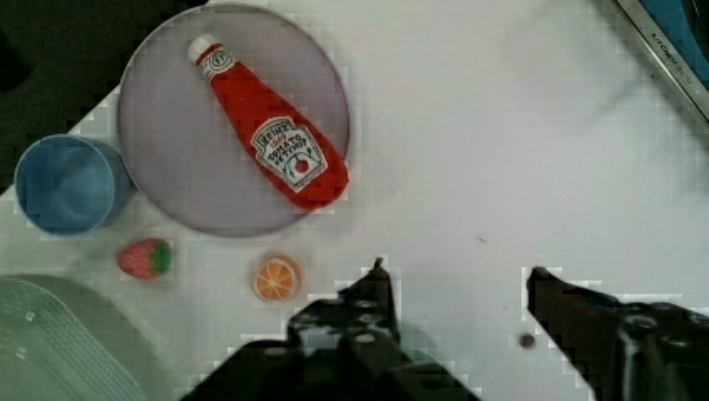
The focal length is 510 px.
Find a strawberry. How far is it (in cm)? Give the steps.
Pixel: (146, 258)
Edge pixels: (117, 258), (169, 258)
Size in the image = 169 − 117 = 52 px
Real size ≈ 5.3 cm
Depth = focal length × real size / size in the image = 510 × 5.3 / 52 = 52.0 cm
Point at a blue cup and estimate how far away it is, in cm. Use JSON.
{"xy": [67, 182], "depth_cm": 54.5}
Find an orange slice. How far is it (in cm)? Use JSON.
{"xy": [276, 278], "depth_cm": 56.0}
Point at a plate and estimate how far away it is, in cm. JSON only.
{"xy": [168, 157], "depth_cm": 55.8}
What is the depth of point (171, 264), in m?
0.561
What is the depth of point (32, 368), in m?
0.529
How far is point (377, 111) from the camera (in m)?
0.578
